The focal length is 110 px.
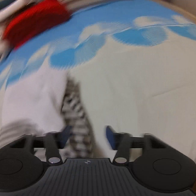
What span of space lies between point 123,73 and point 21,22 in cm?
86.8

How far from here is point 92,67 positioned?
351 millimetres

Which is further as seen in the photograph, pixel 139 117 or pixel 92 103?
pixel 92 103

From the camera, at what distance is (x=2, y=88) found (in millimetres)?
464

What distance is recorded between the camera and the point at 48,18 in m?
0.650

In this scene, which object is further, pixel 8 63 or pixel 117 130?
pixel 8 63

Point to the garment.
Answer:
[77, 114]

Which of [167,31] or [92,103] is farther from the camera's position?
[167,31]

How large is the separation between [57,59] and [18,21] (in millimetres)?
617

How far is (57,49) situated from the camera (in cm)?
48.9

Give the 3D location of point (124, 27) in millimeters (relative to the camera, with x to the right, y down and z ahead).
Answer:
(135, -342, 464)

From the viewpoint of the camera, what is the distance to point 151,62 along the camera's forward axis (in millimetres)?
310

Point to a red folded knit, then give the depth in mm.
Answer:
[36, 24], 650 mm

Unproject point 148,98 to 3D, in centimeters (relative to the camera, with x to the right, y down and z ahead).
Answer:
(12.1, 0.0, 25.3)

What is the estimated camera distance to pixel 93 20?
59.8 cm

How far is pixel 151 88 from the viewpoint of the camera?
0.871 ft

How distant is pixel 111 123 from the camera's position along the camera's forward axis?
0.242m

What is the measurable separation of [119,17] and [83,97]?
56.9 centimetres

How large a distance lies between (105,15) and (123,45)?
418 millimetres
